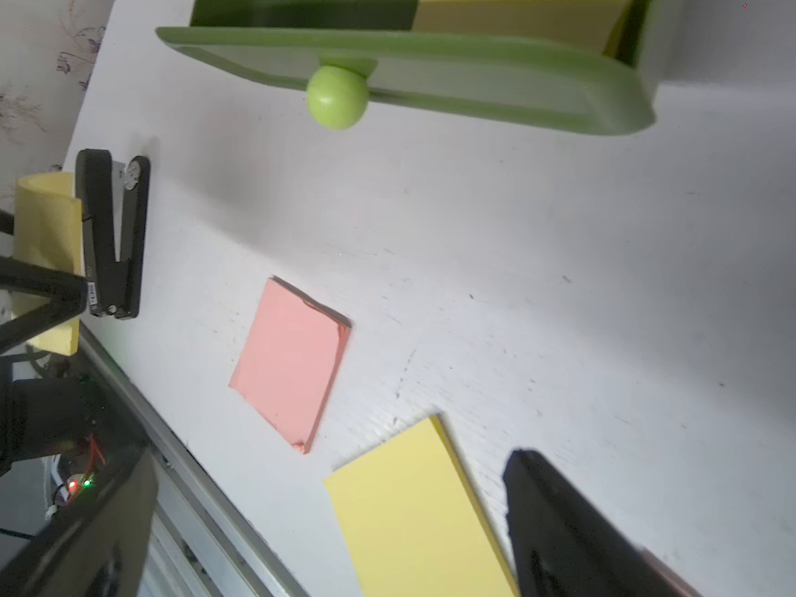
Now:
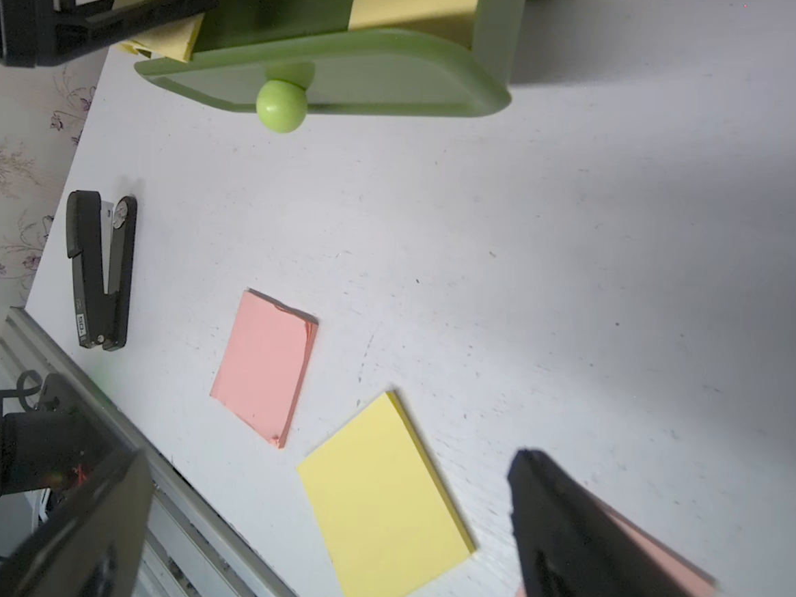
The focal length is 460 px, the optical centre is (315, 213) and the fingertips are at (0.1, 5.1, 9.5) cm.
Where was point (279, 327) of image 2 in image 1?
[307, 324]
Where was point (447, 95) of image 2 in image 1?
[562, 104]
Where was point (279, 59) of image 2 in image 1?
[343, 49]
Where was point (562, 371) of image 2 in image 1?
[646, 428]
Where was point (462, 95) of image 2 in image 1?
[584, 107]
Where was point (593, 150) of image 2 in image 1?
[709, 169]
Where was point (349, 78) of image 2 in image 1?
[428, 74]
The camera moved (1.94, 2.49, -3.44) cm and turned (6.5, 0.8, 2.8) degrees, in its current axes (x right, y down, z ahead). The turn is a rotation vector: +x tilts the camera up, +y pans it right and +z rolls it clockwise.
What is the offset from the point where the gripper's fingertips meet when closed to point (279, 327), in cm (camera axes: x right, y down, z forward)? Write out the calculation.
Same point in image 1: (307, 324)
Lens distortion: small
Without the rotation = (307, 324) rotated by (-6.5, -0.8, -2.8) degrees = (307, 381)
Shift in y = 381 - 327 = 54 px
Pixels from centre = 381 - 213 = 168 px
Depth = (focal length * move down - pixels from centre * move ahead) / shift = (460 * 2.49 - 168 * (-3.44)) / 54 = (1145.4 - (-577.92)) / 54 = 1723.32 / 54 = 31.9 cm
Right of the camera ~ -2.5 cm
Down from the camera ~ 7.4 cm
Offset = (right, down, depth) - fingertips = (-2.5, 7.4, 31.9) - (0.1, 5.1, 9.5) = (-2.6, 2.3, 22.4) cm
Would the fingertips close on that exact spot? no
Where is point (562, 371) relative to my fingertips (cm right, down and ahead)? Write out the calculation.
Same point in image 1: (646, 428)
Lens distortion: small
Without the rotation = (646, 428) rotated by (-6.5, -0.8, -2.8) degrees = (668, 475)
Shift in x = 668 - 562 = 106 px
Pixels from centre = 668 - 315 = 353 px
Depth = (focal length * move right - pixels from centre * move ahead) / shift = (460 * 1.94 - 353 * (-3.44)) / 106 = (892.4 - (-1214.32)) / 106 = 2106.72 / 106 = 19.9 cm
Right of the camera ~ 10.8 cm
Down from the camera ~ 6.4 cm
Offset = (right, down, depth) - fingertips = (10.8, 6.4, 19.9) - (0.1, 5.1, 9.5) = (10.7, 1.3, 10.4) cm
Would the fingertips close on that exact spot? no
